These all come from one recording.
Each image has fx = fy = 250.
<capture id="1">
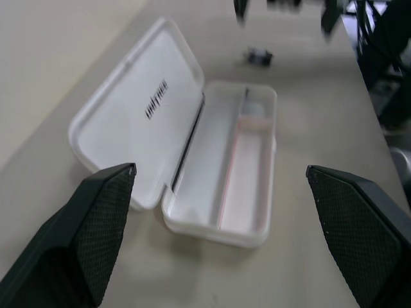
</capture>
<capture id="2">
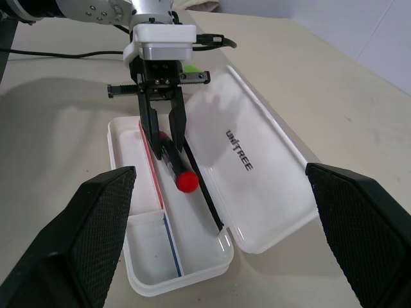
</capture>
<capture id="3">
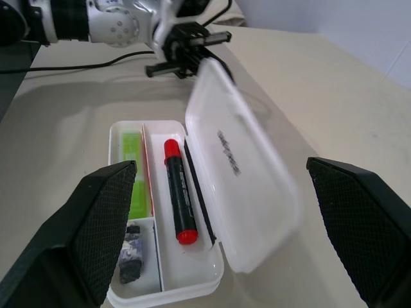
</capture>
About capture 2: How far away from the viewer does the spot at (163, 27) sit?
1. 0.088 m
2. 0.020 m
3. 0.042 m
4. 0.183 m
4. 0.183 m
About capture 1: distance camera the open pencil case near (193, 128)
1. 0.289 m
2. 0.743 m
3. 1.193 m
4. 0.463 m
1. 0.289 m
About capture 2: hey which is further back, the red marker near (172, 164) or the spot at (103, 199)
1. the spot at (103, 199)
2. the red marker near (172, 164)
2. the red marker near (172, 164)
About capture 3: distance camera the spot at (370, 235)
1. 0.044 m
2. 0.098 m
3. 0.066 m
3. 0.066 m
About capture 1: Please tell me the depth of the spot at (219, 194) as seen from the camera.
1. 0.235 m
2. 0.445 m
1. 0.235 m
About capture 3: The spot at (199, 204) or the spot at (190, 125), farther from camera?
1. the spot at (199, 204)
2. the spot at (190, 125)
2. the spot at (190, 125)
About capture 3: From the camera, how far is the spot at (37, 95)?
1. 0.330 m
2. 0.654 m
1. 0.330 m
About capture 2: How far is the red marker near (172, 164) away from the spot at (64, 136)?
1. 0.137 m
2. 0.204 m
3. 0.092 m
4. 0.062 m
1. 0.137 m
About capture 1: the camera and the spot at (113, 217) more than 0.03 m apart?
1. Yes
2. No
1. Yes
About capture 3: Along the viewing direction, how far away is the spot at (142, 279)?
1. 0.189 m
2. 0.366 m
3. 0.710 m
1. 0.189 m
